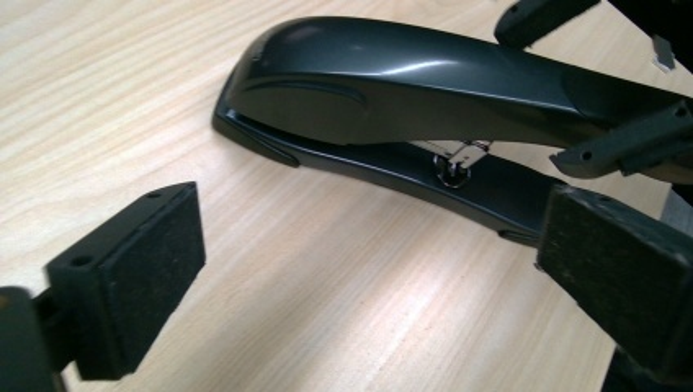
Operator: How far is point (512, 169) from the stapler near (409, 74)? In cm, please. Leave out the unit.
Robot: 12.0
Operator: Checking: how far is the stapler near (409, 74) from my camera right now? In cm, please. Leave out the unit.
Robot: 14.2
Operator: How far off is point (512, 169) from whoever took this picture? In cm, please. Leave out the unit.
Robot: 22.5
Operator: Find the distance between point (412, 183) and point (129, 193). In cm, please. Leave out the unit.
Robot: 14.3
